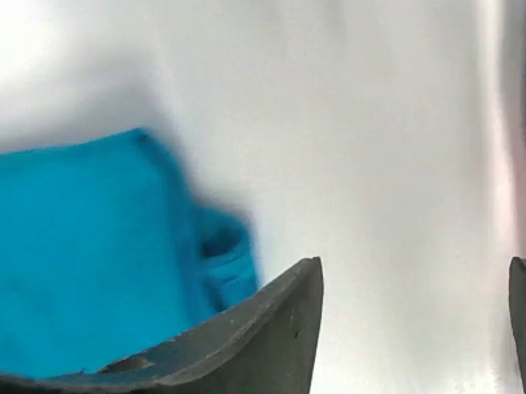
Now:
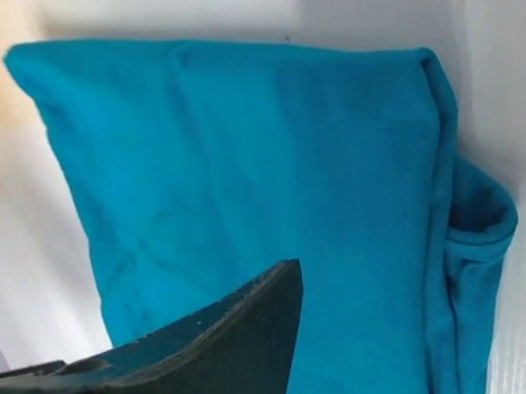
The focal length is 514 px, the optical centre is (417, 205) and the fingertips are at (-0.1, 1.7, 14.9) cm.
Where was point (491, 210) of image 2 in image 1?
[231, 235]
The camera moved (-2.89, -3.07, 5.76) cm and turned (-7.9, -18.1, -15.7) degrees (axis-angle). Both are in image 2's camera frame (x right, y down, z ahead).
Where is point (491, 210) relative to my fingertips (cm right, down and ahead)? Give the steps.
Match in image 1: (231, 235)
Lens distortion: small
Corrected for the turn = (231, 235) rotated by (7.9, 18.1, 15.7) degrees = (407, 137)
Disparity in x = 407 - 491 = -84 px
Pixels from centre = 407 - 417 = -10 px
Depth = (focal length × move right - pixels from centre × move ahead) / disparity = (514 × (-2.89) - (-10) × 5.76) / (-84) = (-1485.46 - (-57.6)) / (-84) = -1427.86 / (-84) = 17.0 cm
Right of the camera = (x - centre x) × depth / focal length = (491 - 417) × 17.0 / 514 = 2.4 cm
Down from the camera = (y - centre y) × depth / focal length = (210 - 205) × 17.0 / 514 = 0.2 cm
From the fingertips = (right, down, depth) - fingertips = (2.4, 0.2, 17.0) - (-0.1, 1.7, 14.9) = (2.5, -1.5, 2.1) cm
Would the fingertips close on that exact spot? no
